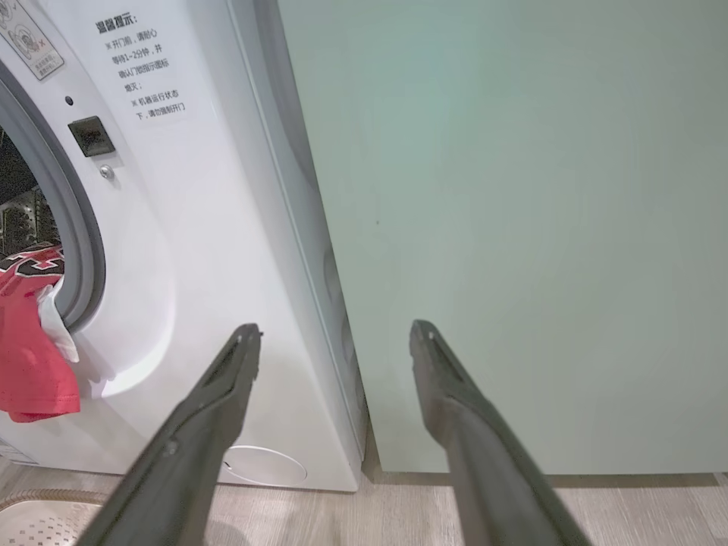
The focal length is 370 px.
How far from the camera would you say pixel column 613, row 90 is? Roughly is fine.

Pixel column 613, row 90 has a depth from the camera of 0.18 m.

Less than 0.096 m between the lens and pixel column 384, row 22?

no

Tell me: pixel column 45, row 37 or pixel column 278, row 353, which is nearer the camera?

Between pixel column 45, row 37 and pixel column 278, row 353, the lens is nearest to pixel column 45, row 37.

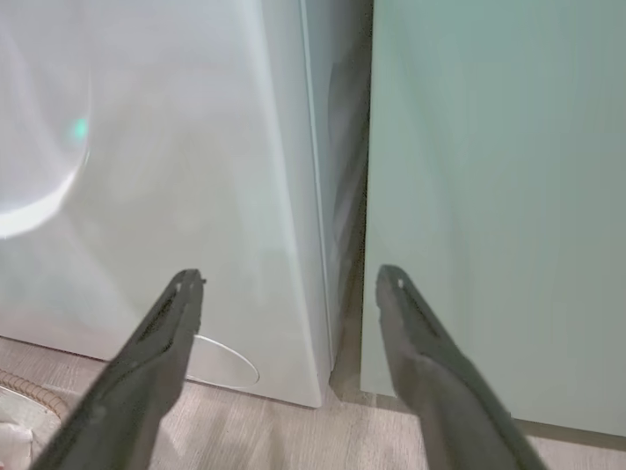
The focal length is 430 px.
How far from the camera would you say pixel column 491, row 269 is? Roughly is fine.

Pixel column 491, row 269 has a depth from the camera of 0.23 m.

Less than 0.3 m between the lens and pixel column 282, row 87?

yes

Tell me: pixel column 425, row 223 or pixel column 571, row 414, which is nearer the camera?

Between pixel column 425, row 223 and pixel column 571, row 414, the lens is nearest to pixel column 425, row 223.

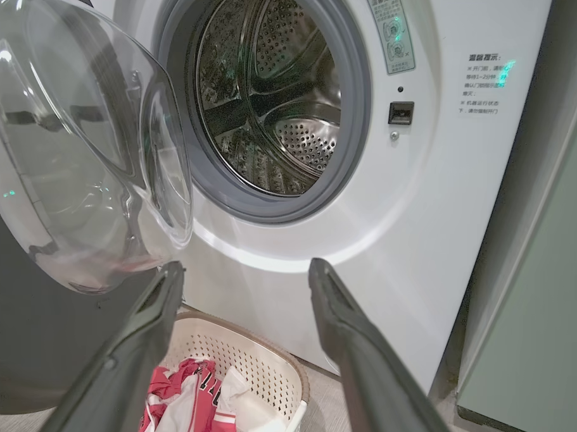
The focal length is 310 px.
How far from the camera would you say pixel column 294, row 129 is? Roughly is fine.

Pixel column 294, row 129 has a depth from the camera of 0.76 m.

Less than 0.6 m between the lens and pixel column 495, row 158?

yes

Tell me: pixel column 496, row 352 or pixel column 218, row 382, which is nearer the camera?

Between pixel column 496, row 352 and pixel column 218, row 382, the lens is nearest to pixel column 496, row 352.

